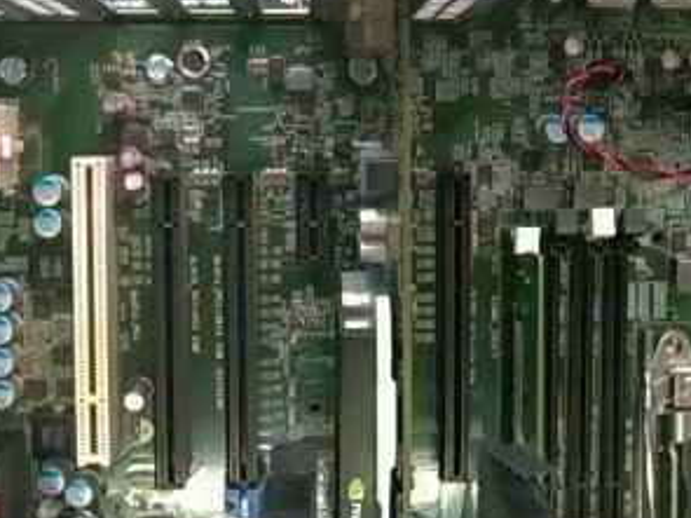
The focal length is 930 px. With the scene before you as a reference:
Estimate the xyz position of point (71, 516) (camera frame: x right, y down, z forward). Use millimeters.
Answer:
(-79, 74, 274)

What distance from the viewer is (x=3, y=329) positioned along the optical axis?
0.855ft

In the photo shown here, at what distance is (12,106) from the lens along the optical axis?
0.843ft

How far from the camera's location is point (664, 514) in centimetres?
28.1

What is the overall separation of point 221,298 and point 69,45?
8.5 centimetres

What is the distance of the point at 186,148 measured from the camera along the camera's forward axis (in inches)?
10.43

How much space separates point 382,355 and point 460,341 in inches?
2.97

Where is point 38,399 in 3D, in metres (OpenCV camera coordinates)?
(-0.088, 0.040, 0.270)

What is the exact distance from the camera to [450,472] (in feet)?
0.909

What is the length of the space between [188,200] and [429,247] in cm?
7.1

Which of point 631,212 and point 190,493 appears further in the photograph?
point 190,493

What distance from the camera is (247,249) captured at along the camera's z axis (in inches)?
10.52

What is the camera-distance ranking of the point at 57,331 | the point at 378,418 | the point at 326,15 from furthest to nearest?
the point at 57,331, the point at 326,15, the point at 378,418

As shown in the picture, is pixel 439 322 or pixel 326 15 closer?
pixel 326 15

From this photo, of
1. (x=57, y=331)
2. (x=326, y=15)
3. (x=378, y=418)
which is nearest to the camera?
(x=378, y=418)

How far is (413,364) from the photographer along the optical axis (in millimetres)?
272

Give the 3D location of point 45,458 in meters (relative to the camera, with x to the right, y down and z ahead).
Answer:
(-0.086, 0.057, 0.271)

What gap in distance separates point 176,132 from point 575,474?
0.155 m

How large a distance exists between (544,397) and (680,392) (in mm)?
41

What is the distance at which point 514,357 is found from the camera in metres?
0.274

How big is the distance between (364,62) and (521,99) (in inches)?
1.87

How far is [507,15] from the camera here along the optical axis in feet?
0.866
